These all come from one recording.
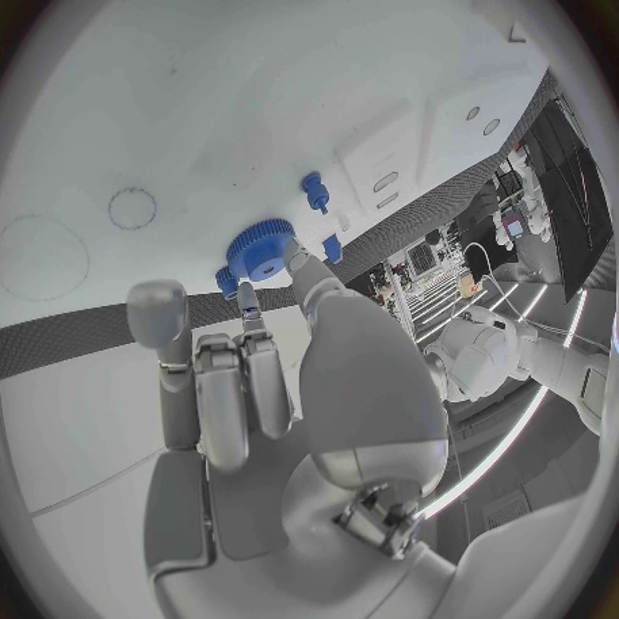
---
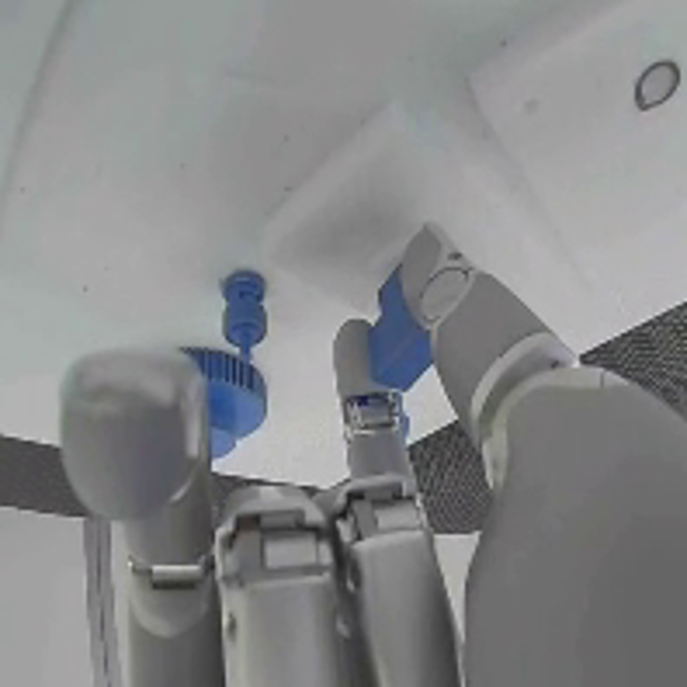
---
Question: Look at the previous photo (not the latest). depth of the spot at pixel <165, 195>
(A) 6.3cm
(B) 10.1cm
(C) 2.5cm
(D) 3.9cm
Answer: A

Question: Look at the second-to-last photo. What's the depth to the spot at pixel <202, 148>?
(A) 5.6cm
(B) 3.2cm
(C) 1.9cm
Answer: A

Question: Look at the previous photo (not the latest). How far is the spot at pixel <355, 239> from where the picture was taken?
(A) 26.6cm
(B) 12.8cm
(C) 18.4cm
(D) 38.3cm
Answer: A

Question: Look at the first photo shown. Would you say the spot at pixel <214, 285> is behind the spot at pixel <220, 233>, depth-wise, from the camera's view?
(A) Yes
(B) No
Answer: A

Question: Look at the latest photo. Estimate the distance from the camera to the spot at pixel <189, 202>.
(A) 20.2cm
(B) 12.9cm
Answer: B

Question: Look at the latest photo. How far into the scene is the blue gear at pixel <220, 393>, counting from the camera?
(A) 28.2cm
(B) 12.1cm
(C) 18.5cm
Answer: C

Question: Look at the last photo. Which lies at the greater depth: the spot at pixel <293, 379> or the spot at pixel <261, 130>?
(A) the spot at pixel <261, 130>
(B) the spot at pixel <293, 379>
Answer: B

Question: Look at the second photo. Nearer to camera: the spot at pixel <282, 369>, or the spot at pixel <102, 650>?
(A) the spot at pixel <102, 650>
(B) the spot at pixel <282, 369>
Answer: B

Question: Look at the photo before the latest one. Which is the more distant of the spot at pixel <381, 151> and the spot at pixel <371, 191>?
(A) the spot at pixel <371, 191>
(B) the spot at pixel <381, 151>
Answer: A

